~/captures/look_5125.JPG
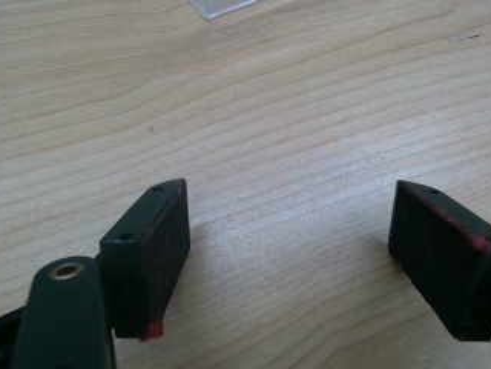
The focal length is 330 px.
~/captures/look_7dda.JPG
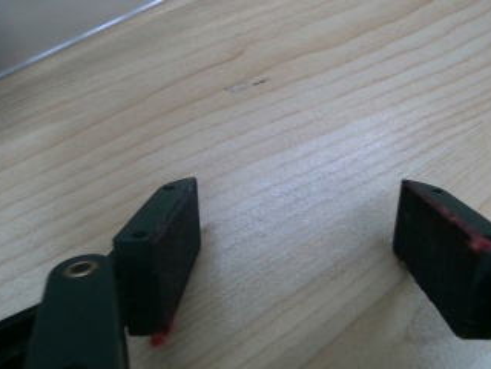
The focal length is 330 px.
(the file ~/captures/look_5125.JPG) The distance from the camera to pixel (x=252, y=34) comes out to 16 cm.
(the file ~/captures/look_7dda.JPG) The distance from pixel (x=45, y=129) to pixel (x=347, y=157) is 12 cm.
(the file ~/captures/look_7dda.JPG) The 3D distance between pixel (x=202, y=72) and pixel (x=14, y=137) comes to 8 cm.
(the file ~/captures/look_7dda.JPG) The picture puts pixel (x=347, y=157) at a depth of 12 cm.
